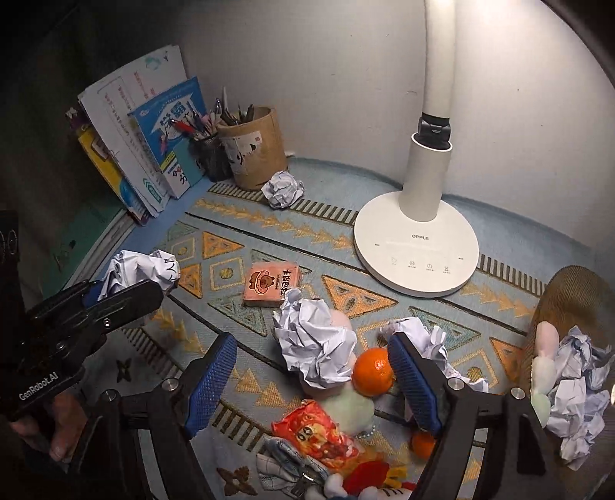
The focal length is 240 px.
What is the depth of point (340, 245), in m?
0.272
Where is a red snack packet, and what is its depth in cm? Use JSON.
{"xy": [311, 431], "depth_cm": 14.2}
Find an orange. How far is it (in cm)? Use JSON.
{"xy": [373, 371], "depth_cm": 15.0}
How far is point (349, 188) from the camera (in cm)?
32.7
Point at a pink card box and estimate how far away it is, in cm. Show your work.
Location: (271, 285)
Opposite edges: (270, 307), (272, 261)
Size in pixels = √((272 − 270)² + (307 − 261)²) = 46 px
Physical size ≈ 4.9 cm
Distance from the camera = focal length × physical size ÷ size in pixels = 240 × 4.9 ÷ 46 = 25.6 cm
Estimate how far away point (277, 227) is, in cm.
30.5
